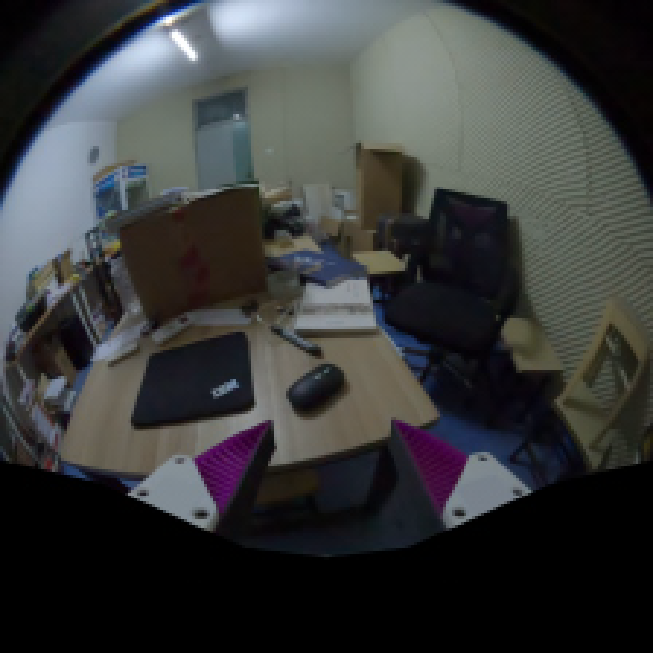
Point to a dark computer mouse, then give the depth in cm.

<316, 386>, 37.8 centimetres

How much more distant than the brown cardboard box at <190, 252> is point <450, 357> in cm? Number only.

77.5

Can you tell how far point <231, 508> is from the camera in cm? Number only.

7.4

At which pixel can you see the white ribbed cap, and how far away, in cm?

Not visible.

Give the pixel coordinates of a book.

<333, 304>

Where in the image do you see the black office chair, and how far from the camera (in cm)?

<459, 278>, 121.1 centimetres

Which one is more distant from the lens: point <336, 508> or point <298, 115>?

point <298, 115>

